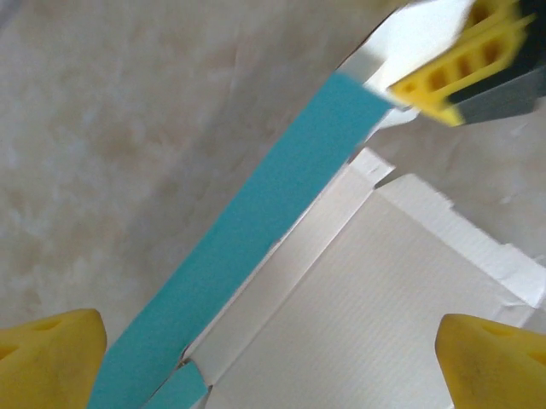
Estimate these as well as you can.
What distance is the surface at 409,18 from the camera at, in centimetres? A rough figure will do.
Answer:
13 cm
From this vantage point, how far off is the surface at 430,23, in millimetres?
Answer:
133 mm
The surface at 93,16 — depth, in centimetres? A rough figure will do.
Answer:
34 cm
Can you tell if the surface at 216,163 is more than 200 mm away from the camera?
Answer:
yes
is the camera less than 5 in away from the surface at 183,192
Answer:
no
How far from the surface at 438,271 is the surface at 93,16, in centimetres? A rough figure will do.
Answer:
40 cm
